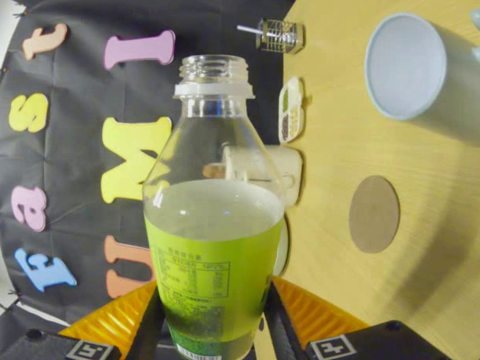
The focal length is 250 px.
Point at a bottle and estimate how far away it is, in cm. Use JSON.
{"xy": [212, 192], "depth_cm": 9.3}
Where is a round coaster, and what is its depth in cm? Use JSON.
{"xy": [373, 217], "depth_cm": 27.7}
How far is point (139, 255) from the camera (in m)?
0.91
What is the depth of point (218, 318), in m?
0.10
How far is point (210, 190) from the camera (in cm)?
9.3
